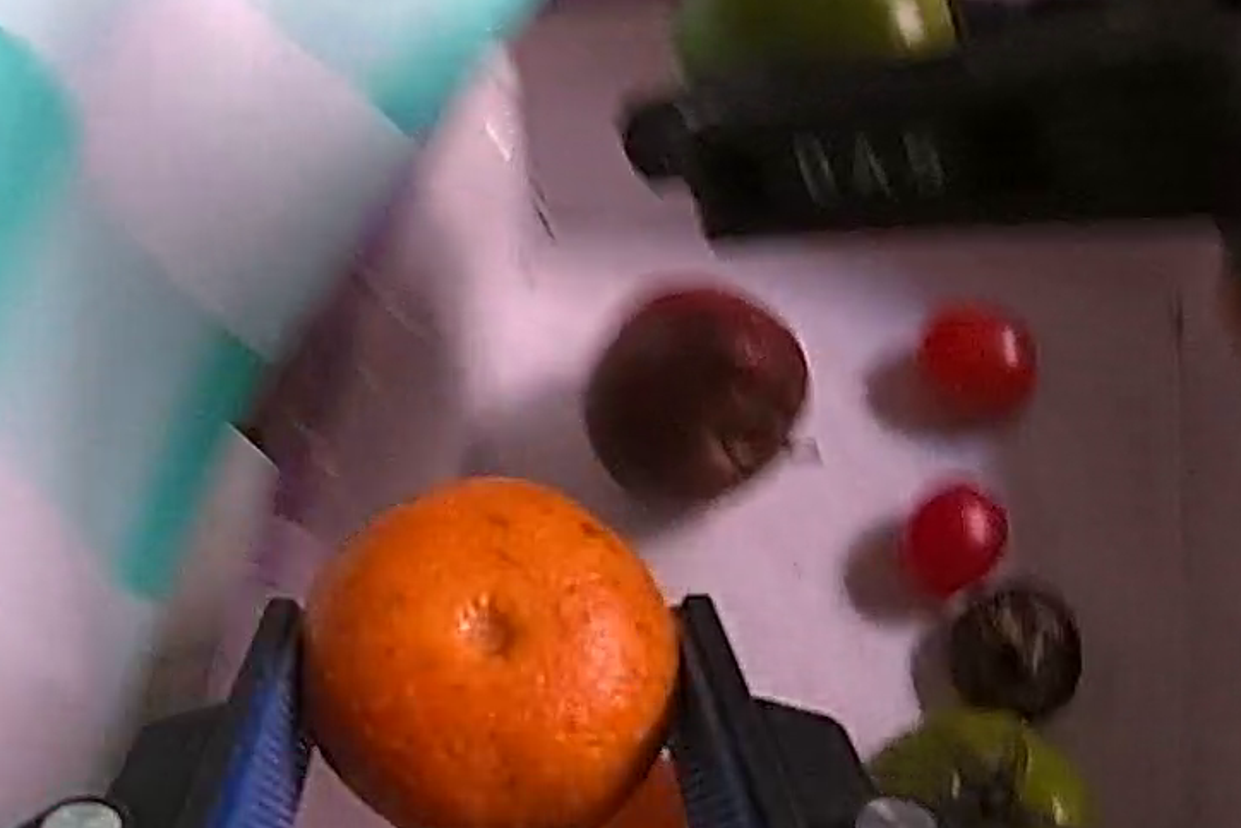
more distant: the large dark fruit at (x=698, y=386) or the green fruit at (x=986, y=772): The large dark fruit
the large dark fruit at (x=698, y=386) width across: 6.6 centimetres
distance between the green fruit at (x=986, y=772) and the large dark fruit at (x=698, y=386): 12.7 centimetres
